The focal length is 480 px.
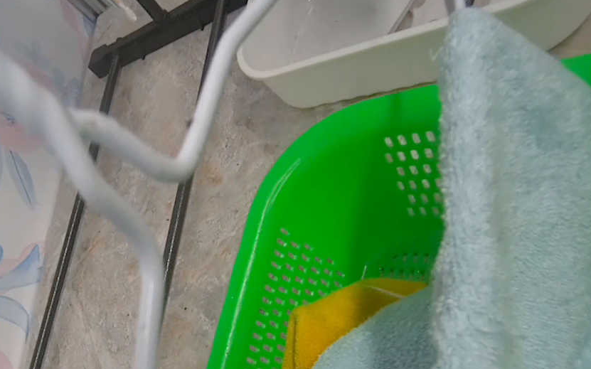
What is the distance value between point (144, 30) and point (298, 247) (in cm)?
44.7

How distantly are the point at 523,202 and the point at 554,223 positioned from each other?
0.02 metres

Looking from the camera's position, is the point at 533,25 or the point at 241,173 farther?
the point at 241,173

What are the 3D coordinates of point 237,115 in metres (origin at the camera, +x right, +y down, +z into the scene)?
(-0.063, -0.064, 0.513)

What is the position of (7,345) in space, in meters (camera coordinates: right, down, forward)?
(-0.375, 0.193, 0.539)

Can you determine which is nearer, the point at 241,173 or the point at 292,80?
the point at 292,80

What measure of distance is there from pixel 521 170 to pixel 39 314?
1.842 ft

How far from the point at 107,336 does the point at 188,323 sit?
11.4cm

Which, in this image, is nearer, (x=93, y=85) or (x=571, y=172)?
(x=571, y=172)

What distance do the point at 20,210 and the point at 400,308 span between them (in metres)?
0.56

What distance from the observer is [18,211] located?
608mm

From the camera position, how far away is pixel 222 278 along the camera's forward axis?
42.5 centimetres

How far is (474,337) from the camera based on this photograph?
15.1cm

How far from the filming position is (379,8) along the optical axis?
0.47 m

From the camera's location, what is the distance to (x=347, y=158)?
31.5 cm

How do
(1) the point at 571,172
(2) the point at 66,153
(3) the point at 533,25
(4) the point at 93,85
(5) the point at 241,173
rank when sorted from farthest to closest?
(4) the point at 93,85 → (5) the point at 241,173 → (3) the point at 533,25 → (1) the point at 571,172 → (2) the point at 66,153

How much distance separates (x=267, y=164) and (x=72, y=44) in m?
0.51

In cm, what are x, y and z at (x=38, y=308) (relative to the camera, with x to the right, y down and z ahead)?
(-33.7, 14.9, 56.1)

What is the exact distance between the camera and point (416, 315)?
259 mm

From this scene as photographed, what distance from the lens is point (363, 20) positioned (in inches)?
18.59

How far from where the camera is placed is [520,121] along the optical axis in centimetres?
20.4

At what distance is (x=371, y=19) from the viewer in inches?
18.44

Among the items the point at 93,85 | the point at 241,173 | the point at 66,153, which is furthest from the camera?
the point at 93,85
